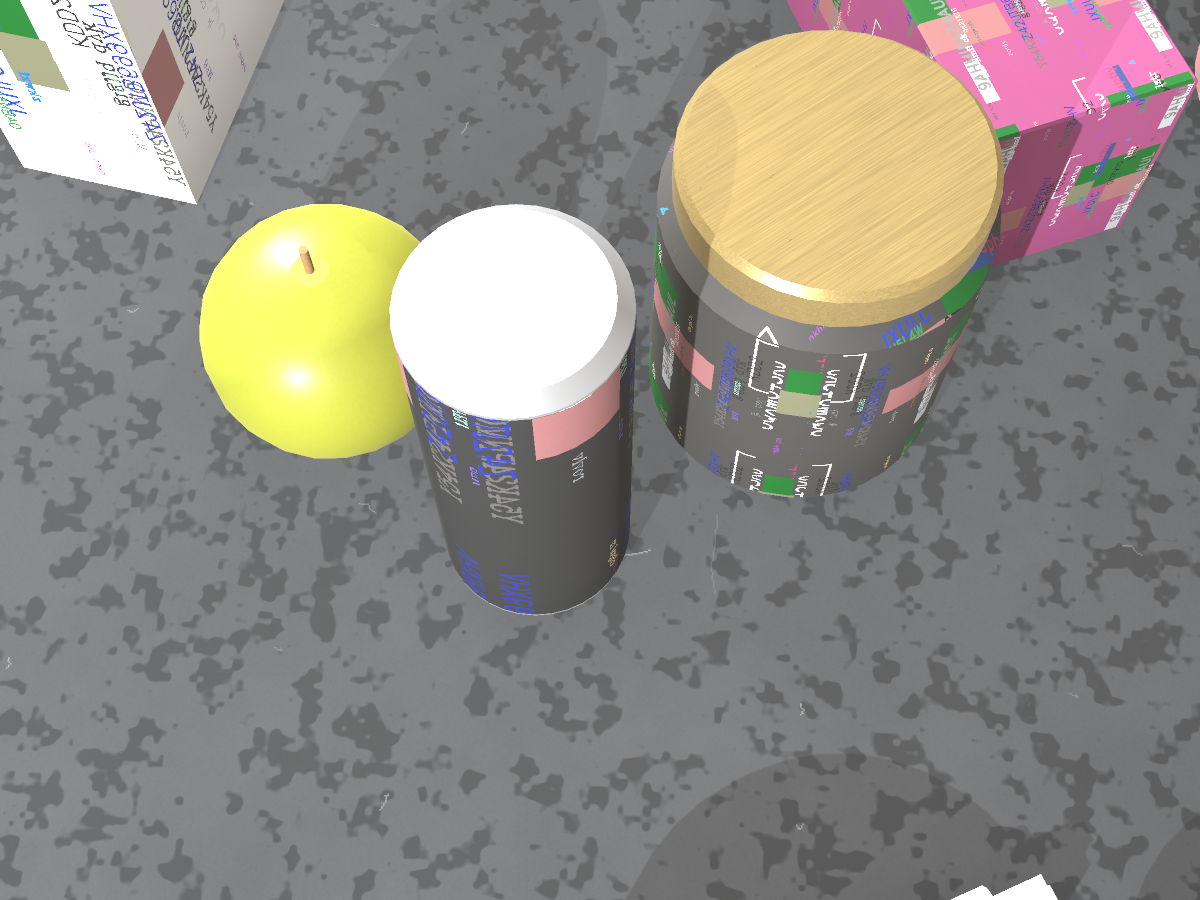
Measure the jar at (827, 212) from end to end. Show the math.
Actual size ≈ 13.1 cm
Endpoints: (722, 477), (896, 42)
Apparent size = √((896 - 722)² + (477 - 42)²) = 469 px
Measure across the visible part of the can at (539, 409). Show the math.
Actual size ≈ 5.1 cm
Endpoints: (411, 409), (633, 409)
Apparent size = 633 - 411 = 222 px
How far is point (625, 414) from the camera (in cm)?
35.6
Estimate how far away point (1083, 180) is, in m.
0.456
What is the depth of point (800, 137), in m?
0.372
